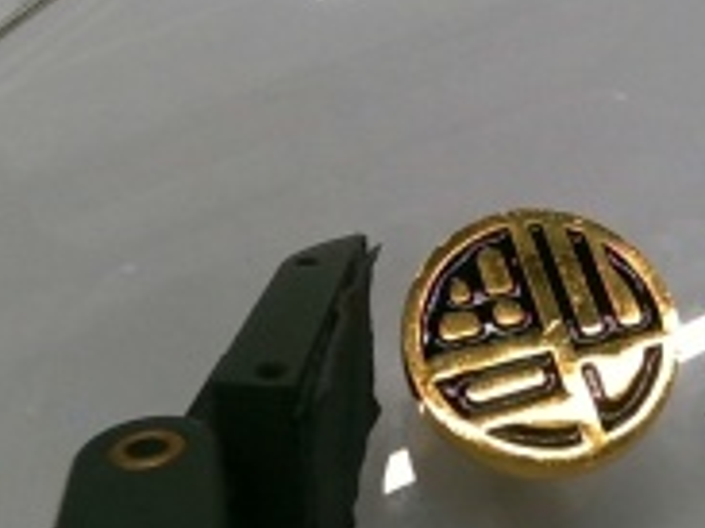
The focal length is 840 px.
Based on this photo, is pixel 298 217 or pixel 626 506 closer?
pixel 626 506

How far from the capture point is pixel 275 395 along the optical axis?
0.073m

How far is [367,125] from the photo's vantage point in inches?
6.26

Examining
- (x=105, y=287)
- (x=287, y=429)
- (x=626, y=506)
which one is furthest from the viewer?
(x=105, y=287)

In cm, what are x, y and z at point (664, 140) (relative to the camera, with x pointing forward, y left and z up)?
(15.1, -5.9, 2.3)

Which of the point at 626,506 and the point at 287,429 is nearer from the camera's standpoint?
the point at 287,429

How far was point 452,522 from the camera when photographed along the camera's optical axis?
0.408 feet

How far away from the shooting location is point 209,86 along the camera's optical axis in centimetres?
16.6

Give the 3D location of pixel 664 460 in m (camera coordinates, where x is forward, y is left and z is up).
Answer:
(0.125, -0.049, -0.031)

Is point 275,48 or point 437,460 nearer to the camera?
point 437,460

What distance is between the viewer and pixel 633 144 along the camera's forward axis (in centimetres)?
15.2

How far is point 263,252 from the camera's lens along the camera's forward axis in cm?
14.9

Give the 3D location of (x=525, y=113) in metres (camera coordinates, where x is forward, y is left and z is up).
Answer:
(0.157, -0.033, 0.029)

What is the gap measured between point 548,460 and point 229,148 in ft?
0.309

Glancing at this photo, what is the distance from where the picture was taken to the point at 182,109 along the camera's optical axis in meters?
0.164

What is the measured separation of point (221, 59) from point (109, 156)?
0.029m

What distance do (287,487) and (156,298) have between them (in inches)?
3.10

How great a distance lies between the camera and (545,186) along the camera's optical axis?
149 millimetres

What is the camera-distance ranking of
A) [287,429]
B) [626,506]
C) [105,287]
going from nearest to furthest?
[287,429] → [626,506] → [105,287]

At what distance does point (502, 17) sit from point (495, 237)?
0.084 metres

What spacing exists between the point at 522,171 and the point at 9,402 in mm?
94

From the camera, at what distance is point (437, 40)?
0.548 feet

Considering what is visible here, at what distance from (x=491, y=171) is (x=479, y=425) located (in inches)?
2.82
